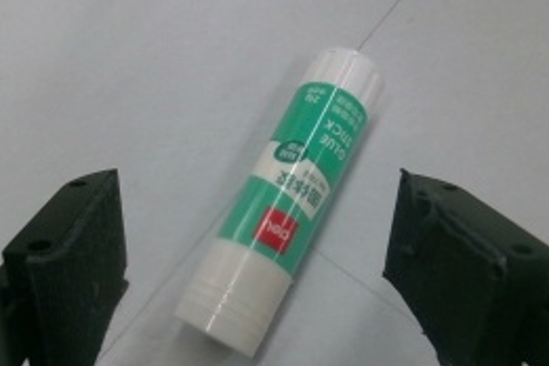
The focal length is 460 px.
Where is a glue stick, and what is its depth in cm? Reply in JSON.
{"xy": [240, 282], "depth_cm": 12.2}
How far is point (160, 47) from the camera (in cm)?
16.9
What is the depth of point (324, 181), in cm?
13.2
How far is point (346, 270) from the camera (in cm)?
14.7
